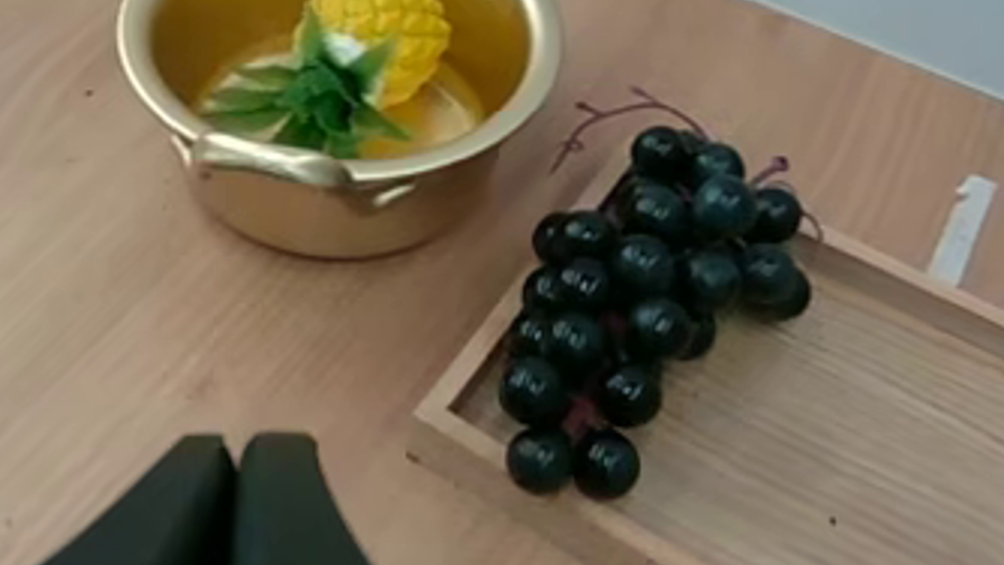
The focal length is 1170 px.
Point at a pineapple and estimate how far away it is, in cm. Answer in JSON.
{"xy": [371, 40], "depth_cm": 45.8}
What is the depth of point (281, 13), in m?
0.510
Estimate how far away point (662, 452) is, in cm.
38.5
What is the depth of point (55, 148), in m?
0.484
